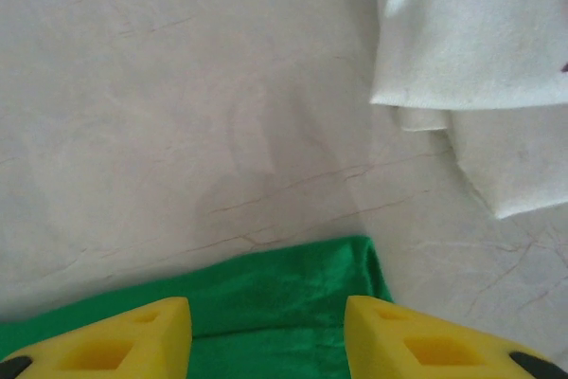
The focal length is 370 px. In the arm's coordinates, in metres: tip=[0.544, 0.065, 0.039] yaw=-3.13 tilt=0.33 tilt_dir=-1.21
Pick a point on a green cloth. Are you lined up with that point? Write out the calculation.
Green cloth: at (268, 309)
Spot straight below the gripper: (273, 286)
Offset right in the picture: about -0.002 m
Offset up in the picture: about -0.007 m
Picture right, in the arm's axes = (cos(yaw), sin(yaw)) = (cos(-3.13), sin(-3.13)) = (-1.000, -0.012)
Picture up, in the arm's axes = (-sin(yaw), cos(yaw)) = (0.012, -1.000)
Move = offset right * picture right + offset up * picture up = -0.002 * (-1.000, -0.012) + (-0.007) * (0.012, -1.000) = (0.002, 0.007) m
Goal = tip + move = (0.544, 0.065) + (0.002, 0.007) = (0.546, 0.072) m
Length of the move = sqrt(0.002^2 + 0.007^2) = 0.007 m
Lined up (within 0.02 m)? 0.007 < 0.02, so yes
